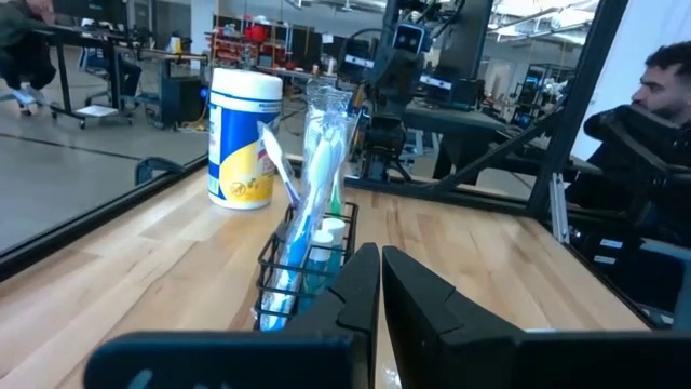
estimated depth of the point at (431,327) = 0.063 m
the point at (644,235) vs the point at (206,212) nearer camera = The point at (206,212)
farther of the point at (117,282) and the point at (648,245) = The point at (648,245)
less depth (the point at (215,272) vs the point at (414,36)) = The point at (215,272)
the point at (414,36) distance from the point at (648,245) = 0.644 m
